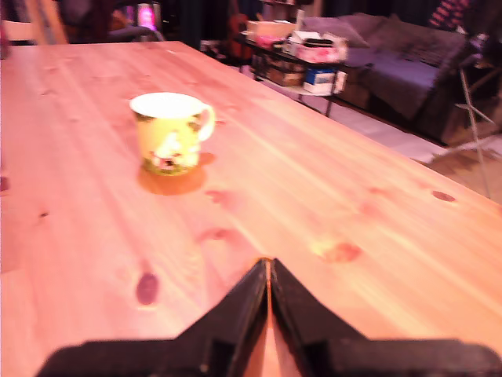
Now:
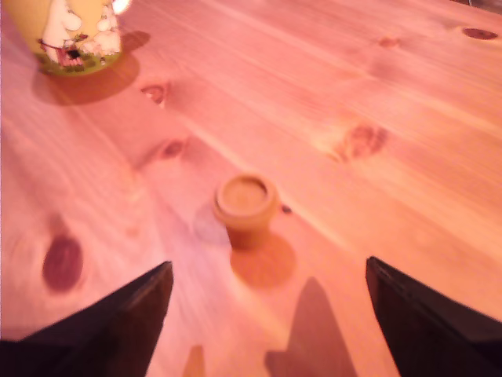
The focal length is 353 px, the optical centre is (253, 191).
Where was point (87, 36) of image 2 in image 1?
[180, 154]
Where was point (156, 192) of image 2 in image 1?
[207, 258]
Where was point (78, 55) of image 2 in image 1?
[172, 164]
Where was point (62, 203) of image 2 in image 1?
[150, 253]
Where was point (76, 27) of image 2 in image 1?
[177, 148]
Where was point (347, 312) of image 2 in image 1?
hidden
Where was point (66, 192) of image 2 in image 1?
[152, 248]
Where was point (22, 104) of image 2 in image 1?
[129, 188]
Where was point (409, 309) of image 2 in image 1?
on the gripper
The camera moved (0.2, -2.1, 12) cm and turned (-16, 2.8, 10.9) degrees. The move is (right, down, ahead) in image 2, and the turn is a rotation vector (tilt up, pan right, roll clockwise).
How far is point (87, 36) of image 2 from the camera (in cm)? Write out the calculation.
Match in image 1: (180, 154)
Lens distortion: small
Corrected for the turn = (180, 154) rotated by (16, -2.8, -10.9) degrees = (140, 66)
Disparity in x = 140 - 87 = 53 px
Pixels from centre = 140 - 253 = -113 px
Depth = (focal length · move right - pixels from centre · move ahead) / disparity = (353 · 0.2 - (-113) · 12) / 53 = (70.6 - (-1356)) / 53 = 1426.6 / 53 = 26.9 cm
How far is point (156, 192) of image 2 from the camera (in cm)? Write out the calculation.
Match in image 1: (207, 258)
Lens distortion: small
Corrected for the turn = (207, 258) rotated by (16, -2.8, -10.9) degrees = (194, 168)
Disparity in x = 194 - 156 = 38 px
Pixels from centre = 194 - 253 = -59 px
Depth = (focal length · move right - pixels from centre · move ahead) / disparity = (353 · 0.2 - (-59) · 12) / 38 = (70.6 - (-708)) / 38 = 778.6 / 38 = 20.5 cm
